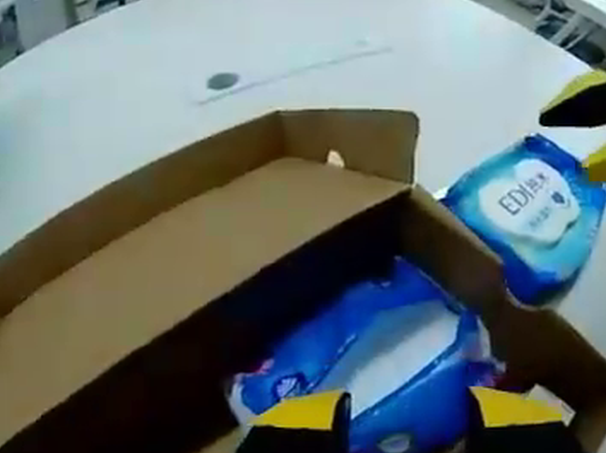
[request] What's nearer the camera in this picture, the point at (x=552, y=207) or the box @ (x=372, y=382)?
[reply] the box @ (x=372, y=382)
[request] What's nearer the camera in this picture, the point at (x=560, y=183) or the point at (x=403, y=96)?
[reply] the point at (x=560, y=183)
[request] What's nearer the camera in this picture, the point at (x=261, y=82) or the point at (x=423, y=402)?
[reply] the point at (x=423, y=402)
